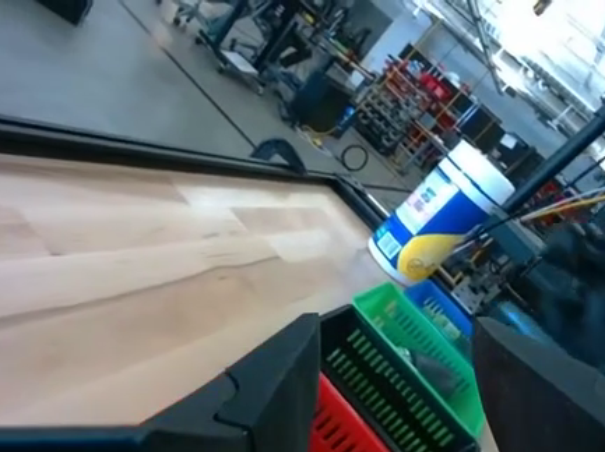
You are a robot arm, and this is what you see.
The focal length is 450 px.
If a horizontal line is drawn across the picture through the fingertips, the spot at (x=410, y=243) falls above it.
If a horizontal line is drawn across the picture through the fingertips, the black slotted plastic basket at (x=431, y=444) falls below it.
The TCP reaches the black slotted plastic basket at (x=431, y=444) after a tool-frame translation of 0.049 m to the right, 0.208 m down and 0.189 m forward.
